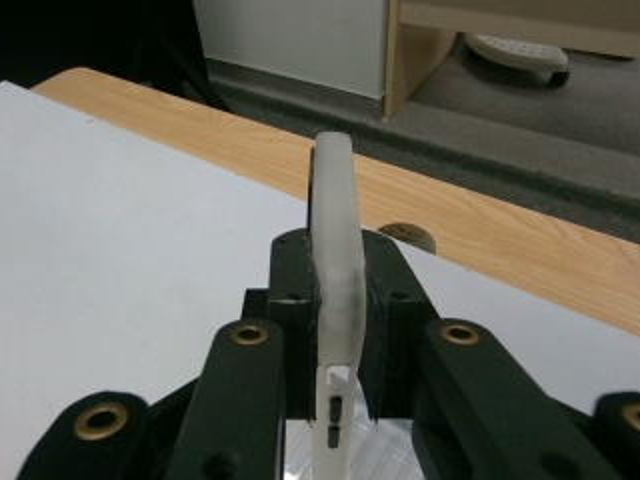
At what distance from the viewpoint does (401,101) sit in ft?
5.094

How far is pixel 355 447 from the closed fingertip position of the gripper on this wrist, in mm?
140

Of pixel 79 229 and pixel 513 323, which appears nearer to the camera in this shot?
pixel 513 323

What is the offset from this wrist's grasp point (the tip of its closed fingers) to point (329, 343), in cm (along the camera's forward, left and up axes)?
(-2.9, 0.0, -1.4)

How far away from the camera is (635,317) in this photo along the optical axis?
0.921 ft

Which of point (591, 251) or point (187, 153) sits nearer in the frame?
point (591, 251)

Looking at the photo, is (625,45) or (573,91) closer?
(625,45)

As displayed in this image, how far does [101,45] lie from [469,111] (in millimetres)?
1223

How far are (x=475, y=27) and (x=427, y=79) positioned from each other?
1.680 ft

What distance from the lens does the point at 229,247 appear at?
0.314m

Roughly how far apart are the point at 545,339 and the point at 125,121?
46.2 centimetres

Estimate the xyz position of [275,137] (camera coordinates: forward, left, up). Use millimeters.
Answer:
(443, 47, 106)

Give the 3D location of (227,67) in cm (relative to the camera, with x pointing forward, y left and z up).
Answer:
(174.0, 38.0, 70.4)

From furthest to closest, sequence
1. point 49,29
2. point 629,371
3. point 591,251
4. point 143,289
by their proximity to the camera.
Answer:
point 49,29
point 591,251
point 143,289
point 629,371

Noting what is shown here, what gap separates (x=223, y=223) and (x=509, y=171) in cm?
118.5

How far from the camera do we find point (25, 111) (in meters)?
0.474

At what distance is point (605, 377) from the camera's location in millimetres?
235

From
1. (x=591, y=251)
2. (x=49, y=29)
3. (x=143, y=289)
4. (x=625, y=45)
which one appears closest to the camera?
(x=143, y=289)

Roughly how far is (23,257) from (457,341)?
1.161 feet

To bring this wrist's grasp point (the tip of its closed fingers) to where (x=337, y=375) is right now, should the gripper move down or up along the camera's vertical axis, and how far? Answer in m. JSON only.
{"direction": "down", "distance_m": 0.021}

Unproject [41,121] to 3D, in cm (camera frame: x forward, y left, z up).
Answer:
(45.8, 30.8, 13.2)

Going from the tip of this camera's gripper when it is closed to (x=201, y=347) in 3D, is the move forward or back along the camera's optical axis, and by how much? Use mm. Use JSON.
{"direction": "forward", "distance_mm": 146}

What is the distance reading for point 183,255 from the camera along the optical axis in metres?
0.311

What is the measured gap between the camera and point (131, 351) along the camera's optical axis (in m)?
0.260

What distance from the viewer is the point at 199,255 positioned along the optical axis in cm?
31.0

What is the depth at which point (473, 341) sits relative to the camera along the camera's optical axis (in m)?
0.071

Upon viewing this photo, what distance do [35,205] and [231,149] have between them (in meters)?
0.184
